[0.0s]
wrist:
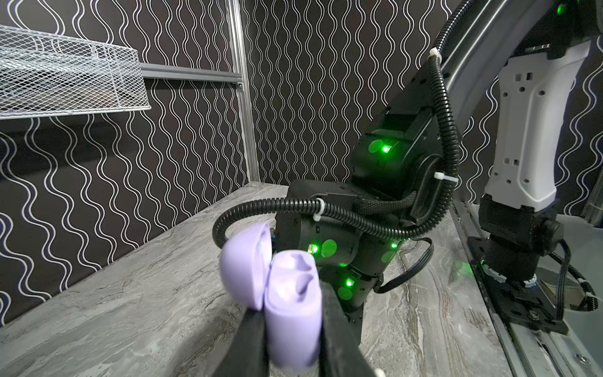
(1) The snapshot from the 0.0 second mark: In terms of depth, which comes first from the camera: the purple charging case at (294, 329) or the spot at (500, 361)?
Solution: The purple charging case at (294, 329).
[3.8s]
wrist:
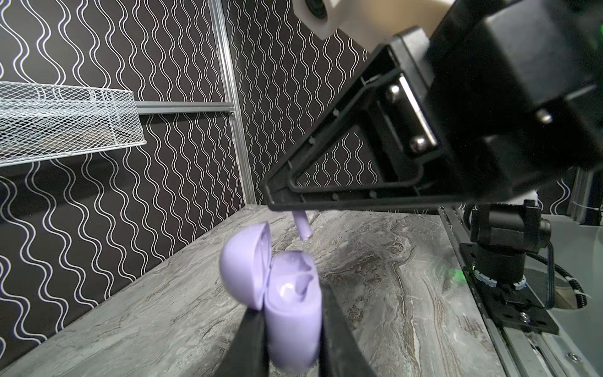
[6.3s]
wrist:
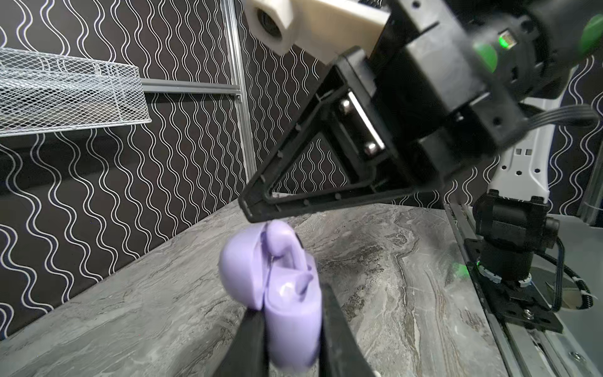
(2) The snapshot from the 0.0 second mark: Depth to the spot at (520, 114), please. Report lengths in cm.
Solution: 27.1 cm.
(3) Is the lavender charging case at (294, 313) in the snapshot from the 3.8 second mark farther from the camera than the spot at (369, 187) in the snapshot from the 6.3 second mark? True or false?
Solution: False.
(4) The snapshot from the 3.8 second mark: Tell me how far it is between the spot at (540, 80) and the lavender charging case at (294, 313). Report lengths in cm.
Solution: 9.2 cm.
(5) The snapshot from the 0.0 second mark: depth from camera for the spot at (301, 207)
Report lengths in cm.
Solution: 13.8 cm.
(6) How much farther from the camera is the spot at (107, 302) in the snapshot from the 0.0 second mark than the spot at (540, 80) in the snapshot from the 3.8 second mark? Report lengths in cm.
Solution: 32.4 cm.
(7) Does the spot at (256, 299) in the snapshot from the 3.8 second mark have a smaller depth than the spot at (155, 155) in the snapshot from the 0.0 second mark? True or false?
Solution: True.
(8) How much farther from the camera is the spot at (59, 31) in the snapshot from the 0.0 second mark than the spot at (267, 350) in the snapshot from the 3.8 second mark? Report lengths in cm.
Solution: 33.8 cm.
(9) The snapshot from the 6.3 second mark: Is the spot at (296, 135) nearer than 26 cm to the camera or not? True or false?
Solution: True.
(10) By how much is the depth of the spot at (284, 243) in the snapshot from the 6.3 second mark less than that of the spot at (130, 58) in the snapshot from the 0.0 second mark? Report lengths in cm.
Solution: 31.3 cm.
